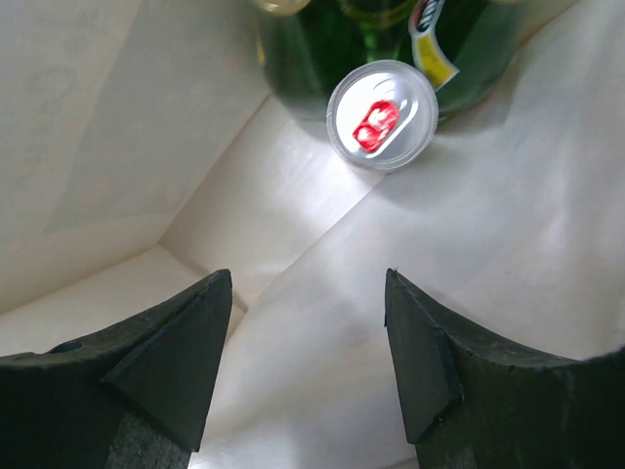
Q: How far sideways must you move the gripper to be aligned with the silver beverage can at 383,107?
A: right 3.5 centimeters
